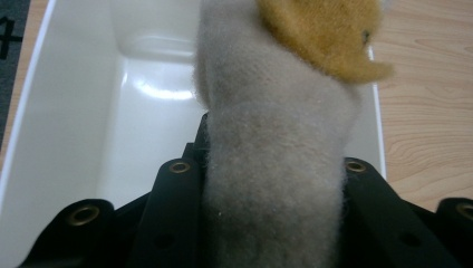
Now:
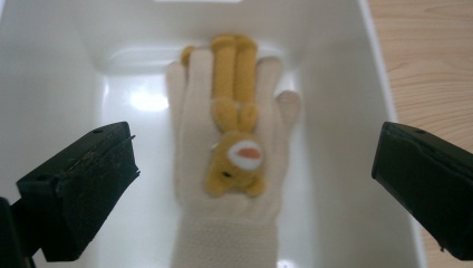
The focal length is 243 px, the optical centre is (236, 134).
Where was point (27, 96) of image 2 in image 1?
[66, 66]
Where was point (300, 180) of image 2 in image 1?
hidden
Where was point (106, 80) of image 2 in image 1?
[126, 62]
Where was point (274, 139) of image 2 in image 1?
hidden
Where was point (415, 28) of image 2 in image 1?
[405, 55]
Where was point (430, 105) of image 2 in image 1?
[409, 124]
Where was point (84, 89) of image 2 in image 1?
[107, 68]
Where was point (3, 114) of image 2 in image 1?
[48, 79]
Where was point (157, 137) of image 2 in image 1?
[168, 121]
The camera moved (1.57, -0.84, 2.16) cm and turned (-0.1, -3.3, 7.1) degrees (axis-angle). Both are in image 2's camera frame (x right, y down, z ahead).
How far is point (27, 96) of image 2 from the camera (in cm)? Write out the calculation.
Match in image 1: (66, 66)
Lens distortion: small
With the camera's turn undone = (66, 66) rotated by (0.1, 3.3, -7.1) degrees = (79, 88)
Shift in x = 79 - 27 = 52 px
Pixels from centre = 79 - 236 = -157 px
Depth = (focal length * move right - pixels from centre * move ahead) / shift = (243 * 1.57 - (-157) * 2.16) / 52 = (381.51 - (-339.12)) / 52 = 720.63 / 52 = 13.9 cm
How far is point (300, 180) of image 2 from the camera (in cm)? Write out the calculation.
Match in image 1: hidden, so can't triangulate
Depth ~ 21.3 cm
